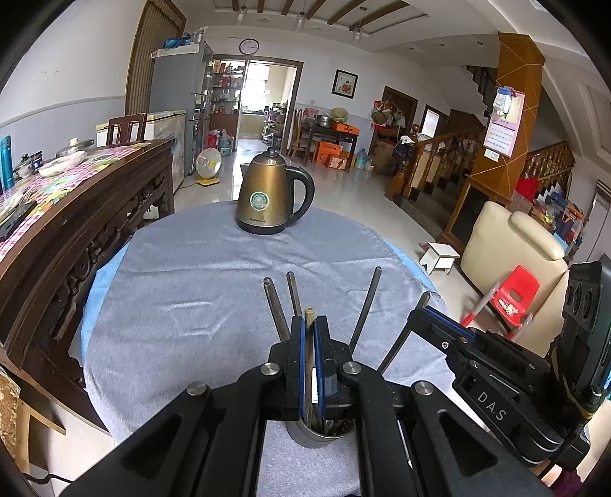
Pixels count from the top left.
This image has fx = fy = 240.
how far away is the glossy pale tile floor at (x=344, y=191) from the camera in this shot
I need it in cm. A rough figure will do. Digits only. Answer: 308
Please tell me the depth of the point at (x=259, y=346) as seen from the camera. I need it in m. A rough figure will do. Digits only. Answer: 0.37
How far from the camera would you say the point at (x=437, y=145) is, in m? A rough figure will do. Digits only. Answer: 2.69
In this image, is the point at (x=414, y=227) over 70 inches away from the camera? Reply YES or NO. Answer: YES
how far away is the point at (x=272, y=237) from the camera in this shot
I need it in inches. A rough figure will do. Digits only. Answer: 25
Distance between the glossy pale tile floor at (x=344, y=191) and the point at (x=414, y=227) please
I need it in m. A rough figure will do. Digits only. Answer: 1.08
